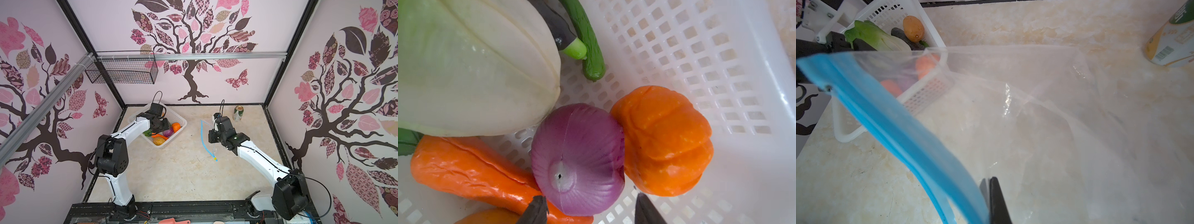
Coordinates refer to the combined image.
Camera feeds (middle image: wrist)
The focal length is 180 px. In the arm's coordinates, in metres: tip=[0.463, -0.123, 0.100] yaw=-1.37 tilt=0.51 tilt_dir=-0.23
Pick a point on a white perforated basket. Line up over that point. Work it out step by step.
White perforated basket: pixel (751, 86)
Where the gripper would land: (581, 192)
Error right in the image ≈ 0.107 m
Error up in the image ≈ 0.059 m
Image right, in the arm's axes = (cos(yaw), sin(yaw)) = (cos(-1.37), sin(-1.37)) = (0.199, -0.980)
Image up, in the arm's axes = (-sin(yaw), cos(yaw)) = (0.980, 0.199)
Move = error right · image right + error up · image up = 0.107 · (0.199, -0.980) + 0.059 · (0.980, 0.199) = (0.079, -0.093) m
New position = tip + move = (0.463, -0.123) + (0.079, -0.093) = (0.542, -0.216) m
Length of the move = √(0.079² + (-0.093)²) = 0.122 m
Lined up already (within 0.02 m)? 0.122 ≥ 0.02, so no
